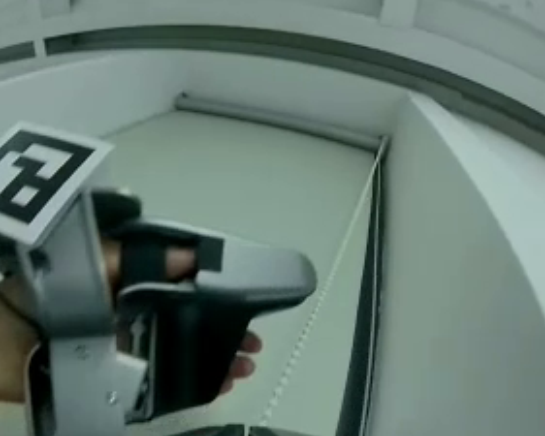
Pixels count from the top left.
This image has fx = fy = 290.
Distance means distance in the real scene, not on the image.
The vector from the spot at pixel (x=16, y=314) to the spot at pixel (x=507, y=280) has a length of 27.9cm.
Measured in 3D, the distance from the spot at pixel (x=489, y=268) to the spot at pixel (x=204, y=14) is 125.0cm.
The segment joining the spot at pixel (x=439, y=183) and the spot at pixel (x=253, y=84) has a length of 81.3cm.
The picture puts the spot at pixel (x=16, y=314) at a depth of 10.2cm.
